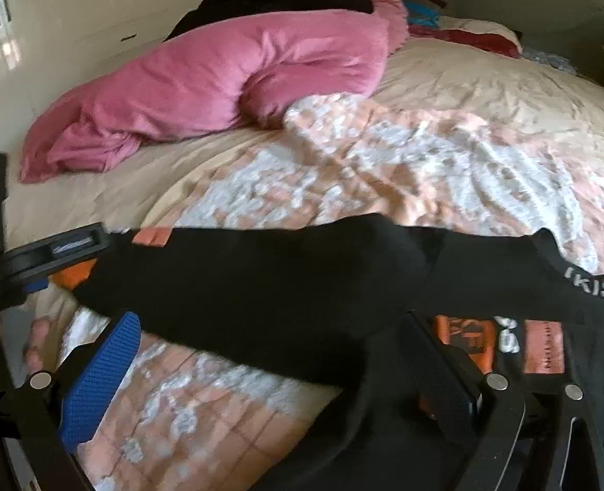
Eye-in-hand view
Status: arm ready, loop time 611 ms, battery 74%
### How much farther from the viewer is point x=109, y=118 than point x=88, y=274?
0.141 m.

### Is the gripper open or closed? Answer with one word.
Open

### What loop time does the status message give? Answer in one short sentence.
The loop time is 611 ms.

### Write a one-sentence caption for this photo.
A black top with orange patches is spread out on a bed in front of a gripper.

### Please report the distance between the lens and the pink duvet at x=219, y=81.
0.468 m.

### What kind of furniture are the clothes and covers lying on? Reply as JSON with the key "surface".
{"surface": "bed"}

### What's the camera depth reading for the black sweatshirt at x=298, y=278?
0.263 m.

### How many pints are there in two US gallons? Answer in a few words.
16 US pints

